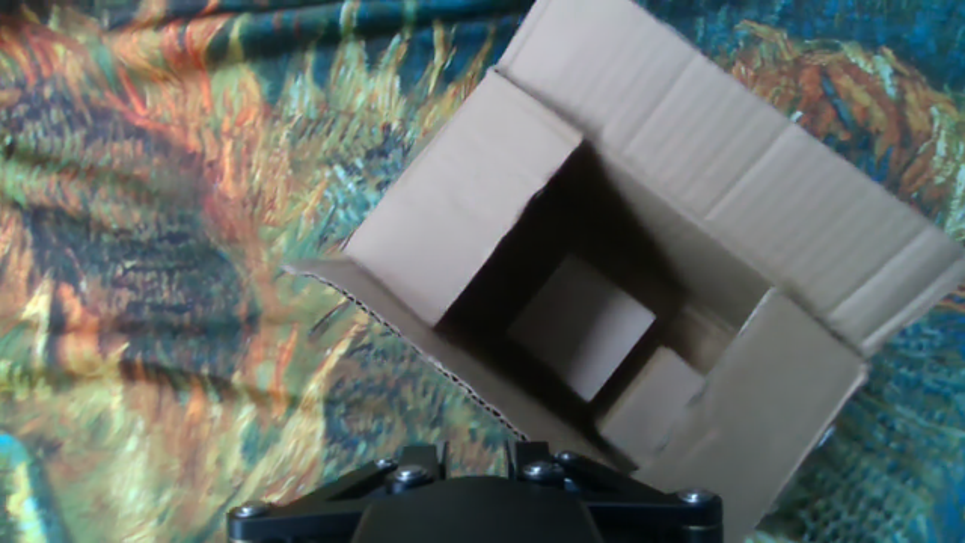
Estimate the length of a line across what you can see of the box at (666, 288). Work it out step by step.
Physical span ≈ 20.3 cm
Edges: (447, 125), (834, 414)
Apparent span = √((834 - 447)² + (414 - 125)²) = 483 px
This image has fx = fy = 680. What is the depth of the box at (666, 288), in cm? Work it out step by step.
Distance from the camera = focal length · physical span / apparent span = 680 · 20.3 / 483 = 28.6 cm
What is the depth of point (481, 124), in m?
0.304
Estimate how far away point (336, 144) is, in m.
0.452
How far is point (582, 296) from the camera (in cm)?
40.7
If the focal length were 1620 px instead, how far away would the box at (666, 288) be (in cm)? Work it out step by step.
Distance from the camera = focal length · physical span / apparent span = 1620 · 20.3 / 483 = 68.1 cm
